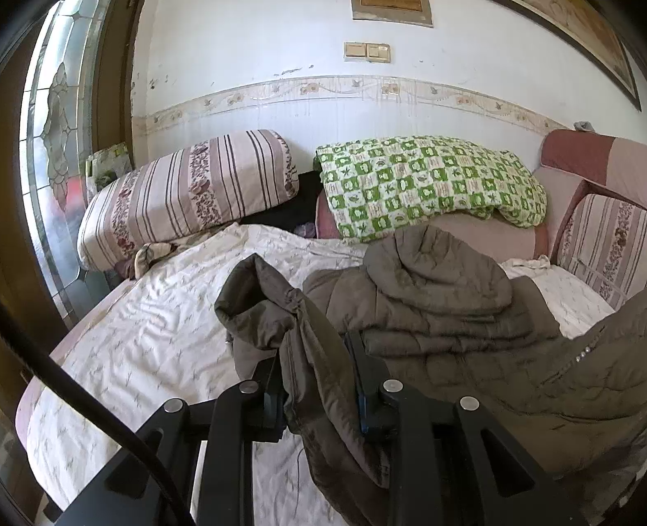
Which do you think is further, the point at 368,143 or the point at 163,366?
the point at 368,143

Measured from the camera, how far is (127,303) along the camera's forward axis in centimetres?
45.4

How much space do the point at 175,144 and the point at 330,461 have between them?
122.9 cm

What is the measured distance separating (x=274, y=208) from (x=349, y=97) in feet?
1.69

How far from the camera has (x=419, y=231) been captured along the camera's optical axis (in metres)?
0.47

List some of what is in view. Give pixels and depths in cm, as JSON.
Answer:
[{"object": "green quilt", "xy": [425, 183], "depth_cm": 58.6}, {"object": "white sheet", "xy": [150, 326], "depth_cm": 39.6}, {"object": "padded coat", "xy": [446, 318], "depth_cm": 34.1}]

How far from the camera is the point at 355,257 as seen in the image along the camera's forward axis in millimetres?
666

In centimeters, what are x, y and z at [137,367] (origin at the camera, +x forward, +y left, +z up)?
(29.4, 29.5, -16.3)

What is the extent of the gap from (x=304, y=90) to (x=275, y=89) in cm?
11.5

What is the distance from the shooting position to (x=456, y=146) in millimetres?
605

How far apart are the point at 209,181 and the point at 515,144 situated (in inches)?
46.37

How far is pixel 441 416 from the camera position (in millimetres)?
59

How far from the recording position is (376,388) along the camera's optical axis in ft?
0.24

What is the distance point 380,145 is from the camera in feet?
2.13

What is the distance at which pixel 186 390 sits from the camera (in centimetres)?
27.3

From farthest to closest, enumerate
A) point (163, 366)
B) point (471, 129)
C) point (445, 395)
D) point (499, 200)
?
point (471, 129)
point (499, 200)
point (163, 366)
point (445, 395)

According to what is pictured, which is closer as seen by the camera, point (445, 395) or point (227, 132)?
point (445, 395)

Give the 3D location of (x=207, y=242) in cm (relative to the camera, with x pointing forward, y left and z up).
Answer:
(64.7, 32.2, 5.8)
